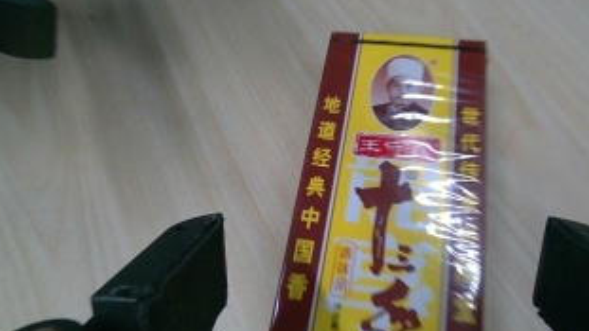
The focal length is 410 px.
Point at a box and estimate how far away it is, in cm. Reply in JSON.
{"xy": [377, 307], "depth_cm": 11.5}
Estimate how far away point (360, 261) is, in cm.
12.0
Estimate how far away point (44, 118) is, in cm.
18.1
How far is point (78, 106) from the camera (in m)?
0.18
